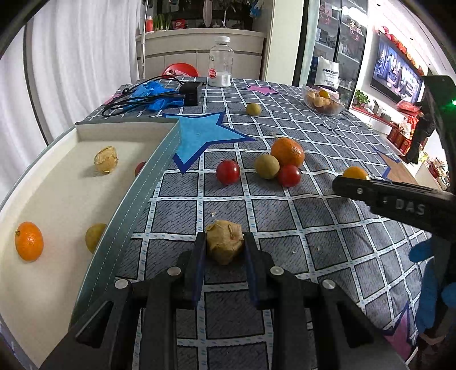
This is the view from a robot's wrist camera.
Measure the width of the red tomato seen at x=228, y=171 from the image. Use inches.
0.9 inches.
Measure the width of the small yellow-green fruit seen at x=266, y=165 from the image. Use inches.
0.9 inches.
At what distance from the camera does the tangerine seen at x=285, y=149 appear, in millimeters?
171 millimeters.
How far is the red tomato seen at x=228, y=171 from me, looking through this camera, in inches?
6.2 inches.
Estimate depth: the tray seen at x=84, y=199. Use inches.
5.5 inches.
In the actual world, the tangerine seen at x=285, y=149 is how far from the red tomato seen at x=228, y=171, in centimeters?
6.7 centimeters.
